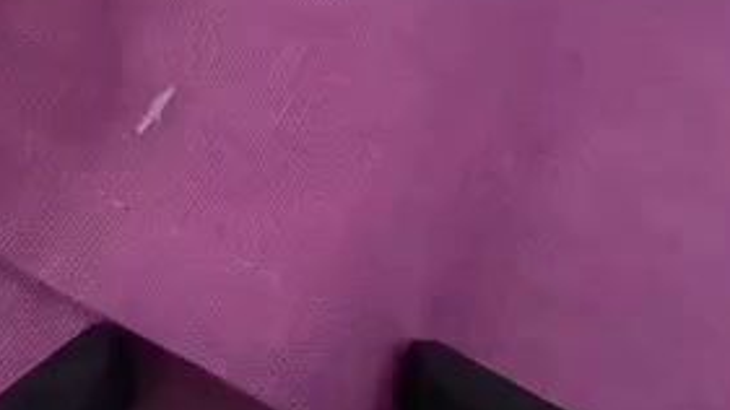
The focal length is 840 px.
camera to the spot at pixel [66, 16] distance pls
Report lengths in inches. Approximately 4.3 inches.
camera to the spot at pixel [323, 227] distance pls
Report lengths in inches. Approximately 4.4 inches.
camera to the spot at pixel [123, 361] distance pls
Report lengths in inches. Approximately 3.9 inches.
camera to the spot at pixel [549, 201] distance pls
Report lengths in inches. Approximately 4.9 inches.
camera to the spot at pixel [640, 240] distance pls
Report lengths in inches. Approximately 5.0 inches.
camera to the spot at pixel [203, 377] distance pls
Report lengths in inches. Approximately 4.1 inches.
